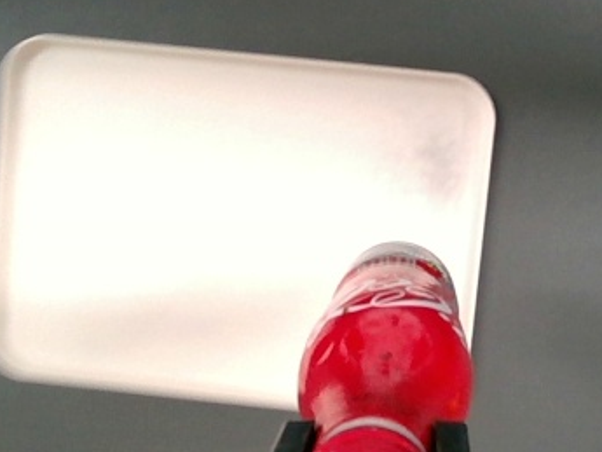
camera range to the spot at pixel column 541, row 444 (millimeters): 508
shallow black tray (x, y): Not found
farther from lens, the red coke bottle or the spot at pixel column 545, row 426: spot at pixel column 545, row 426
depth of the spot at pixel column 379, row 219 (millimeters): 519
the cream tray at column 191, row 212 depth (from camera) (millimeters): 544
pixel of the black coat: Not in frame
